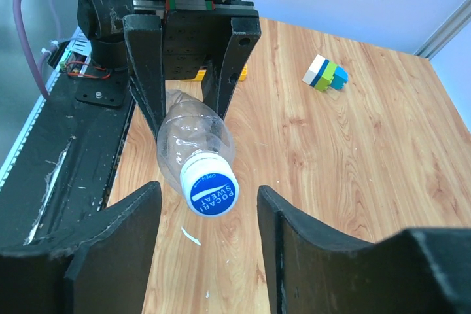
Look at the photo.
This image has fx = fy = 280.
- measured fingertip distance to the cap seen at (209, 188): 0.2 centimetres
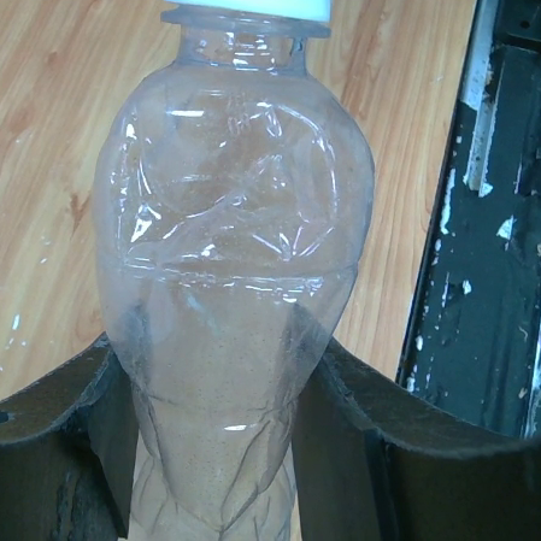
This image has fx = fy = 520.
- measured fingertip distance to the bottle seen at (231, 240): 5.3 centimetres
